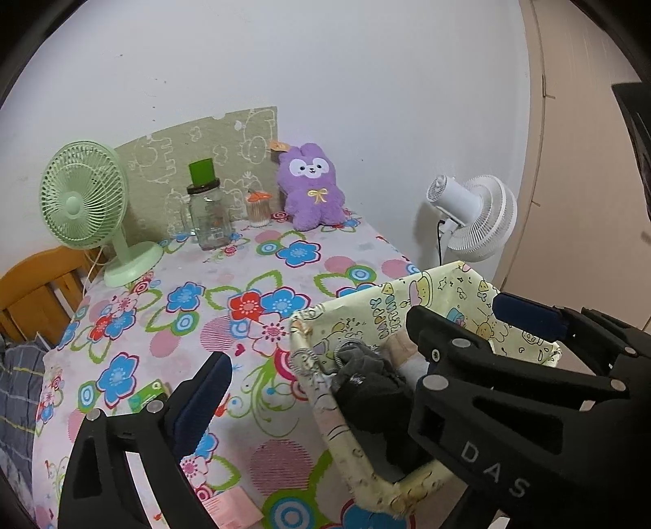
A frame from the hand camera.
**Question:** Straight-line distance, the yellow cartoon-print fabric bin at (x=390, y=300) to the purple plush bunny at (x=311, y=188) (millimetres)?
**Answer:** 371 millimetres.

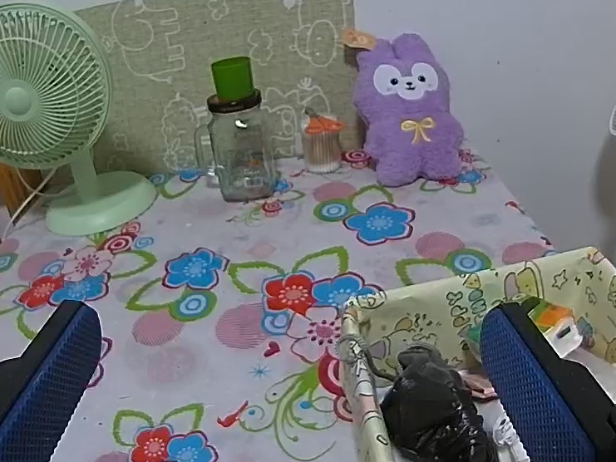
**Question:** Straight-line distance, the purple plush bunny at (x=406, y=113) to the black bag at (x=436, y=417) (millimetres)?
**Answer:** 468 millimetres.

